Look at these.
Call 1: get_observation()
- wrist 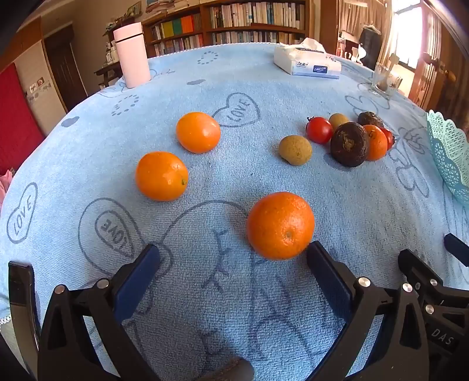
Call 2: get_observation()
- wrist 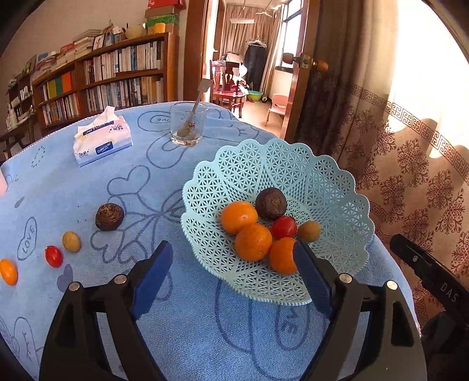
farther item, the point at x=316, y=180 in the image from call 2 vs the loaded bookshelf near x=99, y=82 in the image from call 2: The loaded bookshelf near x=99, y=82 in the image from call 2
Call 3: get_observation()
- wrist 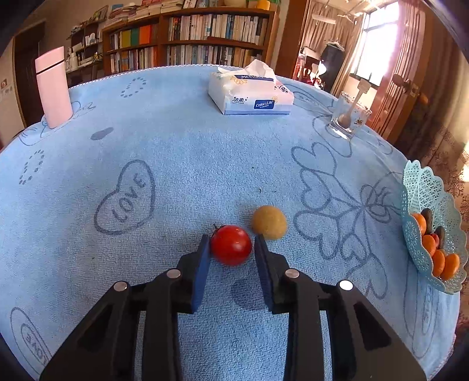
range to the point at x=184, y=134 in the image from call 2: 323 millimetres
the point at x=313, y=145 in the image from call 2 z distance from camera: 963 millimetres
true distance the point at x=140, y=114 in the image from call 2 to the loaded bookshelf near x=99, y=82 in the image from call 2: 1085 millimetres
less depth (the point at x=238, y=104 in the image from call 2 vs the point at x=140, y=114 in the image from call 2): The point at x=140, y=114 in the image from call 2
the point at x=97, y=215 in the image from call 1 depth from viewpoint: 123 millimetres
